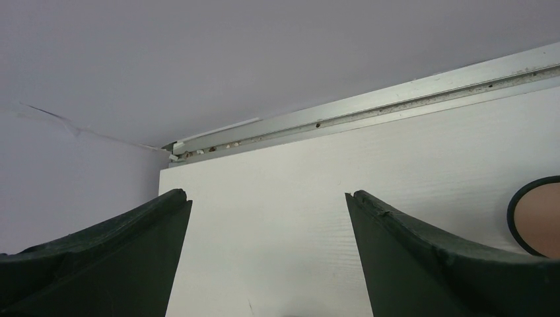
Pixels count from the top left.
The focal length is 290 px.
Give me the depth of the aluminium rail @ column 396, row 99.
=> 0.302m
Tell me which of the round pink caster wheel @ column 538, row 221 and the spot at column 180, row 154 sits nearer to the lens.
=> The round pink caster wheel @ column 538, row 221
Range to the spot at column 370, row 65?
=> 0.271m
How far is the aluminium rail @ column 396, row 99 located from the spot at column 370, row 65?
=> 0.056m
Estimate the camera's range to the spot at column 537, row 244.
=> 0.207m
